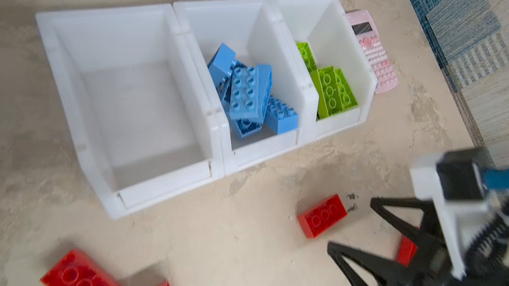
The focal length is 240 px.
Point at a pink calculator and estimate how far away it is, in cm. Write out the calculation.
Pixel: (360, 17)
Edge pixels: (358, 10), (388, 90)
Apparent size = √((388 - 358)² + (90 - 10)²) = 85 px
True size ≈ 15.6 cm
Distance from the camera = focal length × true size / apparent size = 240 × 15.6 / 85 = 44.0 cm
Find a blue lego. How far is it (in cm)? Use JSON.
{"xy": [283, 117], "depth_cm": 30.3}
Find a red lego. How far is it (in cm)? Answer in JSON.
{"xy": [77, 280], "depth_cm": 22.8}
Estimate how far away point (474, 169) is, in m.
0.171
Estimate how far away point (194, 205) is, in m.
0.296
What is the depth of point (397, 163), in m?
0.430
